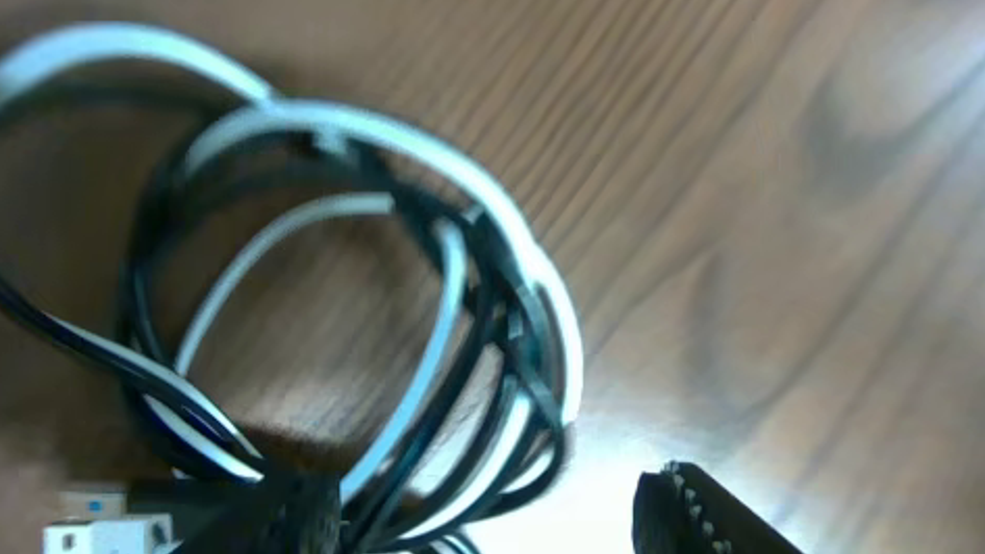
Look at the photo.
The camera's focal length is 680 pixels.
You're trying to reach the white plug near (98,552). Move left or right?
Left.
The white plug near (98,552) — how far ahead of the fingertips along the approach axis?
1.3 inches.
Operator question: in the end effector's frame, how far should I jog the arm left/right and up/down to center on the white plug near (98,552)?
Left by 3.3 inches; down by 2.0 inches.
